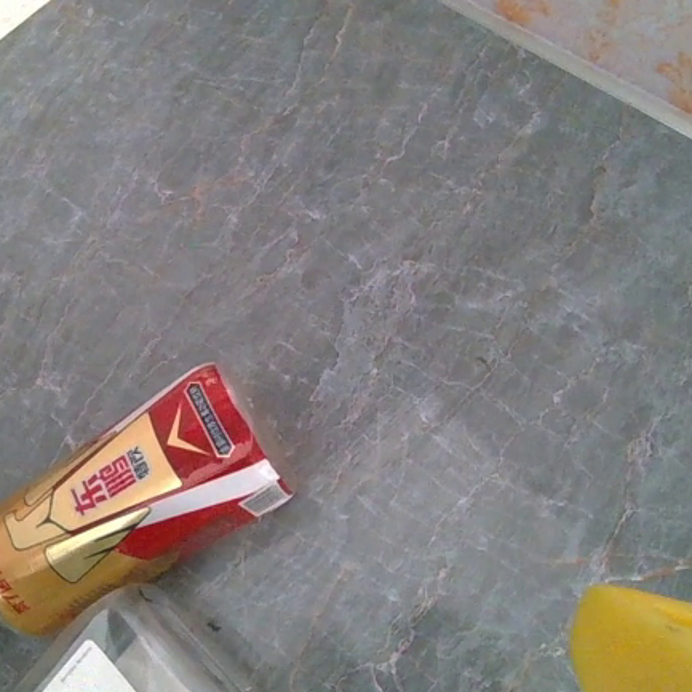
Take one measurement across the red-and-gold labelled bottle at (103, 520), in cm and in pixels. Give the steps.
Actual size ≈ 6.1 cm
Endpoints: (68, 460), (138, 580)
Size in the image = √((138 - 68)² + (580 - 460)²) = 139 px
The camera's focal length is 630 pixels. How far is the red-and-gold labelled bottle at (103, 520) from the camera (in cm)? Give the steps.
Depth = focal length × actual size / size in the image = 630 × 6.1 / 139 = 27.6 cm
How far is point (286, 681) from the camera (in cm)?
28.1
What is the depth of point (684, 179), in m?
0.33
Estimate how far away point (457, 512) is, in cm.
29.1
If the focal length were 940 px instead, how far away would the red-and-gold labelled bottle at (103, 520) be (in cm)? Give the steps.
Depth = focal length × actual size / size in the image = 940 × 6.1 / 139 = 41.3 cm
